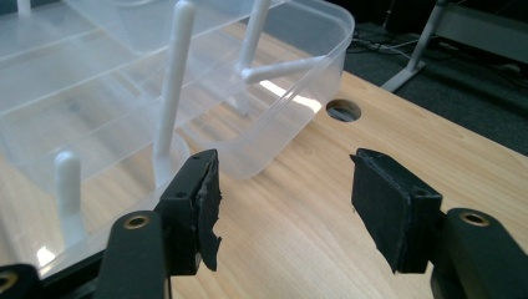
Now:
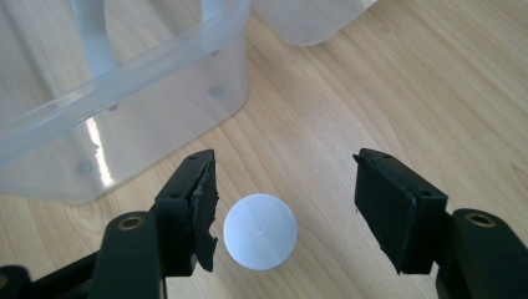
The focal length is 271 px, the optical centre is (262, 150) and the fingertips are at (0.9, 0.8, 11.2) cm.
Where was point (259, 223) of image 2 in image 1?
out of view
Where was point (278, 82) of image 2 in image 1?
[229, 210]
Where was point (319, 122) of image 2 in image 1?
[268, 238]
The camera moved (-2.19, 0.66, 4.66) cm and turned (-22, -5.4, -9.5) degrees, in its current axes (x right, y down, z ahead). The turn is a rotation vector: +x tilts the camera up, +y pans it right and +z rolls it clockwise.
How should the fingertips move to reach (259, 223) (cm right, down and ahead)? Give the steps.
Match in image 1: out of view, so can't triangulate
Depth ~ 14.6 cm
Right of the camera = (x - centre x) * depth / focal length = (259 - 262) * 14.6 / 271 = -0.2 cm
Down from the camera = (y - centre y) * depth / focal length = (223 - 150) * 14.6 / 271 = 3.9 cm
From the fingertips = (right, down, depth) - fingertips = (-0.2, 3.9, 14.6) - (0.9, 0.8, 11.2) = (-1.1, 3.1, 3.4) cm
Would closing now pinch that exact spot? no
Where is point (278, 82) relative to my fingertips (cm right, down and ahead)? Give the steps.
Match in image 1: (229, 210)
Lens distortion: small
Corrected for the turn = (229, 210) rotated by (22, 5.4, 9.5) degrees = (254, 101)
Parallax in x = 254 - 278 = -24 px
Pixels from centre = 254 - 262 = -8 px
Depth = (focal length * move right - pixels from centre * move ahead) / parallax = (271 * (-2.19) - (-8) * 4.66) / (-24) = (-593.49 - (-37.28)) / (-24) = -556.21 / (-24) = 23.2 cm
Right of the camera = (x - centre x) * depth / focal length = (278 - 262) * 23.2 / 271 = 1.4 cm
Down from the camera = (y - centre y) * depth / focal length = (82 - 150) * 23.2 / 271 = -5.8 cm
From the fingertips = (right, down, depth) - fingertips = (1.4, -5.8, 23.2) - (0.9, 0.8, 11.2) = (0.5, -6.6, 12.0) cm
Would closing now pinch that exact spot? no
